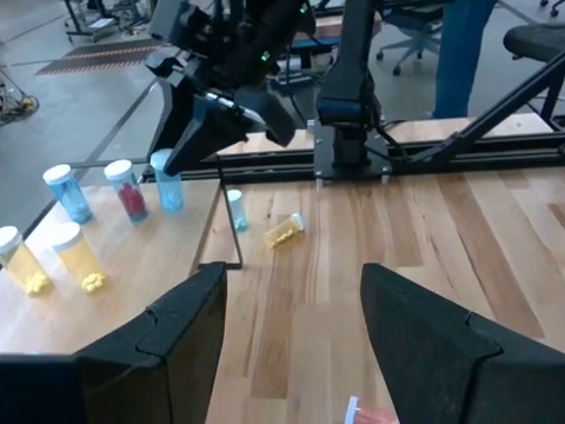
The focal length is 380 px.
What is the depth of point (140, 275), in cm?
33.3
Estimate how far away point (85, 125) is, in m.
3.059
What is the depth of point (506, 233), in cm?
50.2
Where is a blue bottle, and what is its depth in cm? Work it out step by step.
Pixel: (60, 181)
Opposite edges: (53, 166), (82, 223)
Span in pixels = √((82 - 53)² + (223 - 166)²) = 64 px
Physical span ≈ 6.5 cm
Depth = focal length × physical span / span in pixels = 380 × 6.5 / 64 = 38.6 cm
